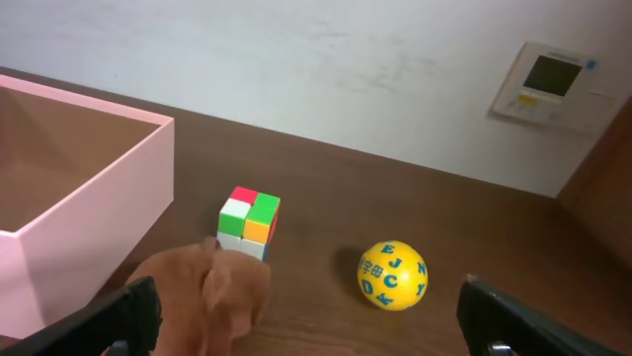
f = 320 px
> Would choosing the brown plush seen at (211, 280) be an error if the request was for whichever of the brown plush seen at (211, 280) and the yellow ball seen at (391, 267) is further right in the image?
yes
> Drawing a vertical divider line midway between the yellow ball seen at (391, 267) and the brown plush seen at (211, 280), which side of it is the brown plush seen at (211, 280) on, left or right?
left
